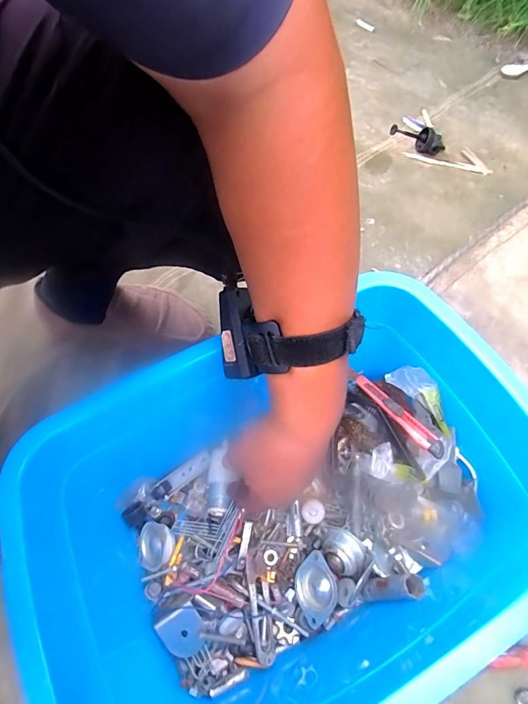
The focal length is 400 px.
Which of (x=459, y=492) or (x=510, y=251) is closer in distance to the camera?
(x=459, y=492)

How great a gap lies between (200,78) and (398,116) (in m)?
0.779

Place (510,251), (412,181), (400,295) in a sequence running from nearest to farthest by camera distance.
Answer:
(400,295)
(510,251)
(412,181)

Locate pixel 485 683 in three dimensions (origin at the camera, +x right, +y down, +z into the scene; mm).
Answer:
(220, 330, 403)

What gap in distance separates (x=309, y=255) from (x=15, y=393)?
51.3 centimetres

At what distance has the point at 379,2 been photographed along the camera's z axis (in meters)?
1.035

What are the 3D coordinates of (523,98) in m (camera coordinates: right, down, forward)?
(0.528, -0.517, 0.823)

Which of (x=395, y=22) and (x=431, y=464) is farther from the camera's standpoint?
(x=395, y=22)

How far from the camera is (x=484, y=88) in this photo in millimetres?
850

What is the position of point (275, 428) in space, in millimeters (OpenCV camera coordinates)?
(8, 55, 290)

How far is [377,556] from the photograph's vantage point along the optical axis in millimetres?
412

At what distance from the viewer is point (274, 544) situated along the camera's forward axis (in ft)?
1.476

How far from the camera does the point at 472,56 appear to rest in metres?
0.918

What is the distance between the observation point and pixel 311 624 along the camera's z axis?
15.47 inches

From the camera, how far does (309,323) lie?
244 millimetres

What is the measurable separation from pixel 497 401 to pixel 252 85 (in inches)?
11.88

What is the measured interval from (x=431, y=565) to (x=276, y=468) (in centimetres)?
21.3

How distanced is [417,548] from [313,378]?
255mm

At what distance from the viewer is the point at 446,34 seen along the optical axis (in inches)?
38.01

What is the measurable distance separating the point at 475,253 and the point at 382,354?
33.3cm

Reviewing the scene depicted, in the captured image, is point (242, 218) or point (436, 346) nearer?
point (242, 218)

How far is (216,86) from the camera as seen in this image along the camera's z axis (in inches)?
7.18

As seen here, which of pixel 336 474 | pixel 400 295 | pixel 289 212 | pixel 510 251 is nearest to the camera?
pixel 289 212
